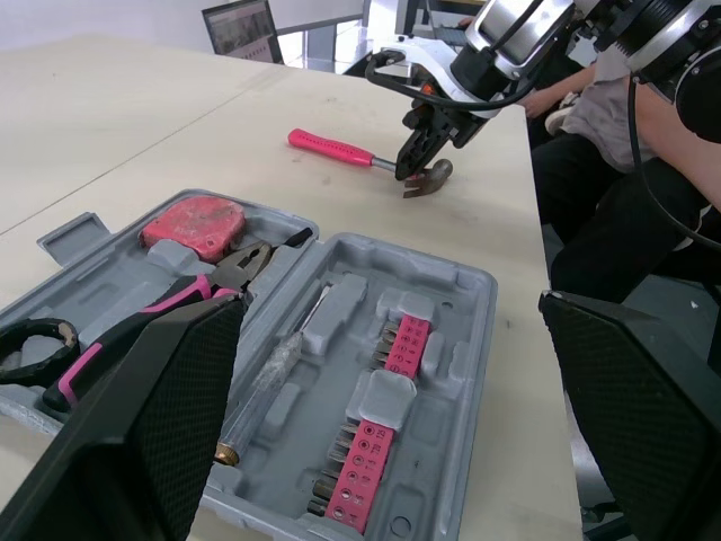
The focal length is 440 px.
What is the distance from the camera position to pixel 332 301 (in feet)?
0.878

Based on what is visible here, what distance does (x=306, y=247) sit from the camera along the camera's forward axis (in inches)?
11.99

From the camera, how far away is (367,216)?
0.384 m

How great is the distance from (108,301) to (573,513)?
0.269 meters

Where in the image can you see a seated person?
[631, 169]

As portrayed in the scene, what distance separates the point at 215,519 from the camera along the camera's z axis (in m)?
0.182

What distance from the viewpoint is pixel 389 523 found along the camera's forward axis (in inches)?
6.97

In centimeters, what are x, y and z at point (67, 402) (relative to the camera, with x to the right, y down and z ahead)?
(-13.2, 5.8, 19.7)

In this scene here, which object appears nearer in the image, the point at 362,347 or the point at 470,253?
the point at 362,347

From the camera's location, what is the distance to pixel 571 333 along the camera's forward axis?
3.53 inches

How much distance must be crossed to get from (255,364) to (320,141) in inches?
12.39

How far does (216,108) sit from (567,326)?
564 mm

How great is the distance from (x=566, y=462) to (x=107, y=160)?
17.74 inches

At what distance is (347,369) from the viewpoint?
239 millimetres

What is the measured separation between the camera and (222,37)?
915mm

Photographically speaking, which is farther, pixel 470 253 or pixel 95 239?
pixel 470 253

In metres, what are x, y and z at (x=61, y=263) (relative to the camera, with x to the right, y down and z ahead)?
(-0.178, -0.006, 0.261)

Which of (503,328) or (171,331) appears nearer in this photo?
(171,331)
